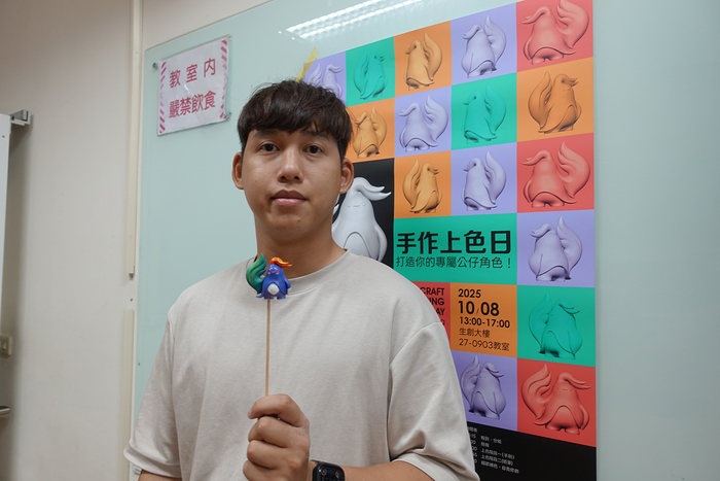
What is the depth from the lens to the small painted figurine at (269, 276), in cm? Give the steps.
Opposite edges: (263, 254), (263, 298)
True size across the line of sight ≈ 4.5 cm
Size in the image = 298 − 254 = 44 px
Focal length ≈ 480 px
Depth = focal length × true size ÷ size in the image = 480 × 4.5 ÷ 44 = 49.1 cm
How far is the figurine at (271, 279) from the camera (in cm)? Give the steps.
Opposite edges: (263, 254), (263, 297)
True size across the line of sight ≈ 4.5 cm
Size in the image = 297 − 254 = 43 px
Depth = focal length × true size ÷ size in the image = 480 × 4.5 ÷ 43 = 50.2 cm
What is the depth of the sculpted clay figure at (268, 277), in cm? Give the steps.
Opposite edges: (263, 254), (263, 297)
True size across the line of sight ≈ 4.4 cm
Size in the image = 297 − 254 = 43 px
Depth = focal length × true size ÷ size in the image = 480 × 4.4 ÷ 43 = 49.1 cm
